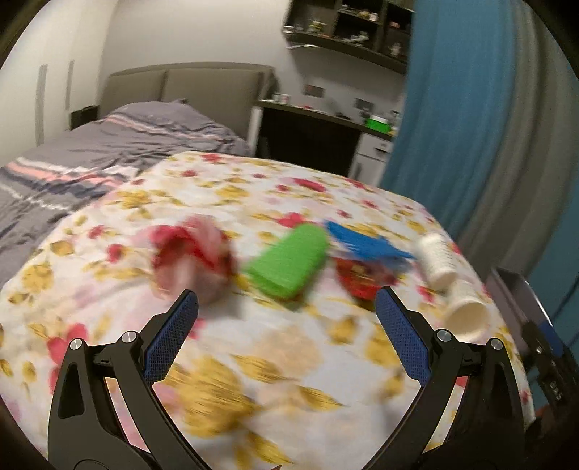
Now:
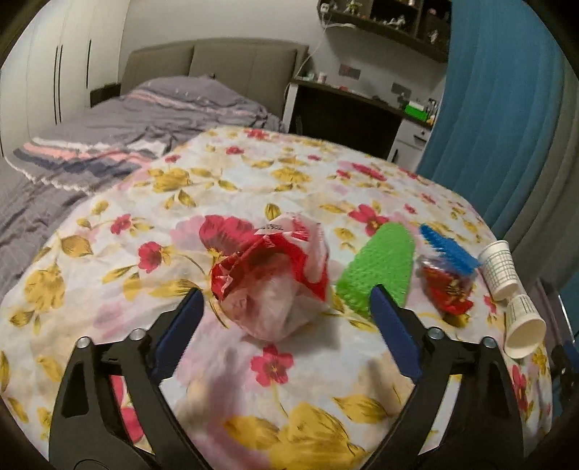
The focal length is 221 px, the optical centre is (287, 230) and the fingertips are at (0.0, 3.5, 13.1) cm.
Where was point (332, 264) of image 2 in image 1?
[246, 257]
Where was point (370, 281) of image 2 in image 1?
[274, 268]
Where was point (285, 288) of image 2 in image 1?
[189, 266]
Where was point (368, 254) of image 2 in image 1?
[276, 249]
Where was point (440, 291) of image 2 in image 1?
[348, 278]
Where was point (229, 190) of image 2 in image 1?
[179, 206]
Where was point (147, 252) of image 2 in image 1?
[113, 250]
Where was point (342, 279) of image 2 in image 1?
[251, 267]
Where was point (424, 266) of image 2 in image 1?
[334, 258]
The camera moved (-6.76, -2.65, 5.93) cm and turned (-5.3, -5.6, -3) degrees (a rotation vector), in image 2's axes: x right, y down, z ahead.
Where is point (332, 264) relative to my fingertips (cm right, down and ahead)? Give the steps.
Same point in image 1: (246, 257)
Lens distortion: small
With the camera's turn undone = (246, 257) rotated by (5.3, 5.6, 3) degrees = (267, 235)
Shift in x = 267 - 332 = -65 px
Pixels from centre = 267 - 287 = -20 px
Depth = (focal length * move right - pixels from centre * move ahead) / shift = (221 * (-6.76) - (-20) * 5.93) / (-65) = (-1493.96 - (-118.6)) / (-65) = -1375.36 / (-65) = 21.2 cm
Right of the camera = (x - centre x) * depth / focal length = (332 - 287) * 21.2 / 221 = 4.3 cm
Down from the camera = (y - centre y) * depth / focal length = (264 - 230) * 21.2 / 221 = 3.3 cm
From the fingertips = (right, down, depth) - fingertips = (4.3, 3.3, 21.2) - (0.0, 3.5, 13.1) = (4.3, -0.2, 8.1) cm
Between the fingers? no
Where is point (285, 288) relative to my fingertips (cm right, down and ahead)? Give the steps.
Same point in image 1: (189, 266)
Lens distortion: too large to triangulate
Depth ≈ 12.4 cm
Right of the camera = (x - centre x) * depth / focal length = (285 - 287) * 12.4 / 221 = -0.1 cm
Down from the camera = (y - centre y) * depth / focal length = (288 - 230) * 12.4 / 221 = 3.3 cm
From the fingertips = (right, down, depth) - fingertips = (-0.1, 3.3, 12.4) - (0.0, 3.5, 13.1) = (-0.1, -0.2, -0.7) cm
Between the fingers? yes
